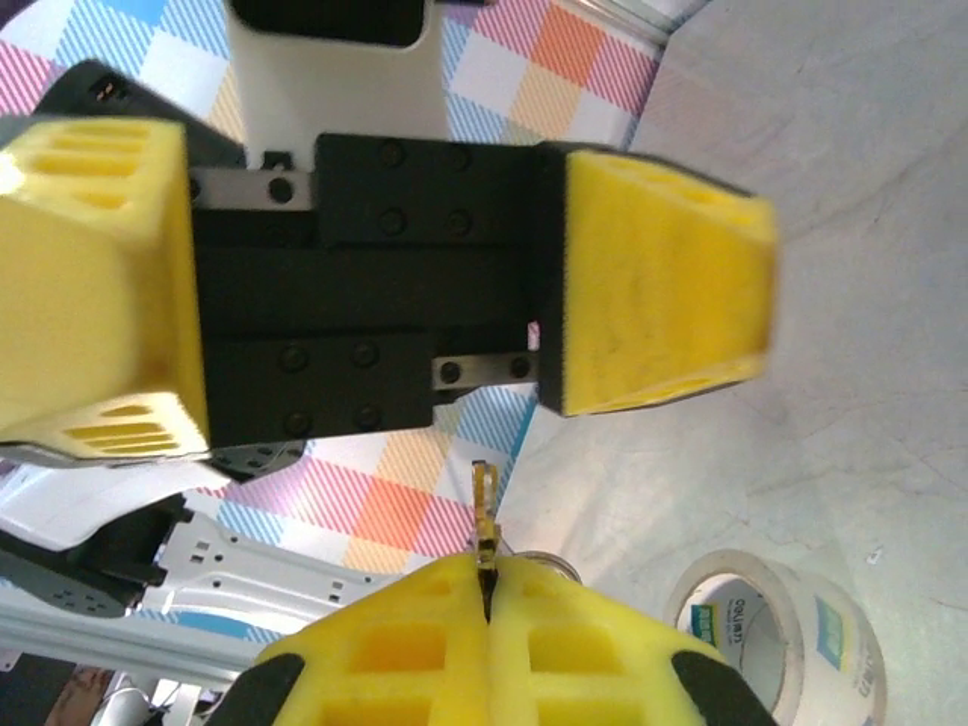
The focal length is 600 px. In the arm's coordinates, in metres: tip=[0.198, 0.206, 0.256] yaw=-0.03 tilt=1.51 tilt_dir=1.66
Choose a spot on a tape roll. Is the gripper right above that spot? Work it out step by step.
Tape roll: at (719, 623)
Where the gripper would land: right of the picture
Offset right in the picture ≈ -0.148 m
Offset up in the picture ≈ 0.144 m
Picture right, in the arm's axes = (cos(yaw), sin(yaw)) = (cos(-0.03), sin(-0.03)) = (1.000, -0.030)
Picture up, in the arm's axes = (-sin(yaw), cos(yaw)) = (0.030, 1.000)
Move = offset right × picture right + offset up × picture up = -0.148 × (1.000, -0.030) + 0.144 × (0.030, 1.000) = (-0.144, 0.148) m
Goal = tip + move = (0.198, 0.206) + (-0.144, 0.148) = (0.054, 0.354) m
Length of the move = √((-0.144)² + 0.148²) = 0.206 m
Lined up (within 0.02 m)? 0.206 ≥ 0.02, so no
